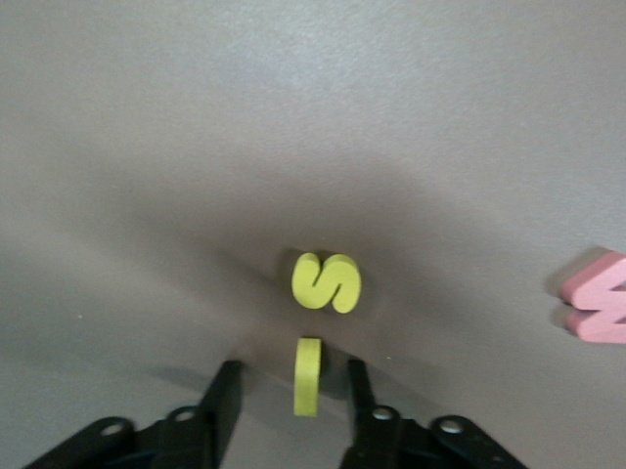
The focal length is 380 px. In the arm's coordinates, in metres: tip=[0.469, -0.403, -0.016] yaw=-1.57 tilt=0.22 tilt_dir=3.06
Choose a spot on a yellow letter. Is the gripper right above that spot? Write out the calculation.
Yellow letter: pixel (318, 285)
Going straight down, the gripper lands at: (292, 381)
Error right in the picture ~ 0.012 m
Error up in the picture ~ 0.051 m
Picture right, in the arm's axes = (cos(yaw), sin(yaw)) = (cos(-1.57), sin(-1.57)) = (0.001, -1.000)
Picture up, in the arm's axes = (-sin(yaw), cos(yaw)) = (1.000, 0.001)
Move = error right * picture right + error up * picture up = 0.012 * (0.001, -1.000) + 0.051 * (1.000, 0.001) = (0.051, -0.012) m
Goal = tip + move = (0.469, -0.403) + (0.051, -0.012) = (0.520, -0.415) m
Length of the move = sqrt(0.051**2 + (-0.012)**2) = 0.052 m
Lined up (within 0.02 m)? 0.052 >= 0.02, so no
